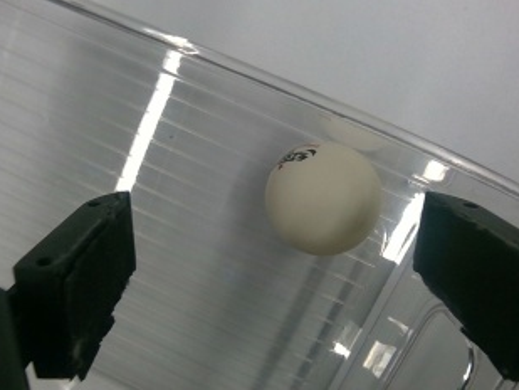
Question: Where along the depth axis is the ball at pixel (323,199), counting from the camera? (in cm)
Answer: Approximately 11.5 cm

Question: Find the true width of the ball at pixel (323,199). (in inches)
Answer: Approximately 1.5 in

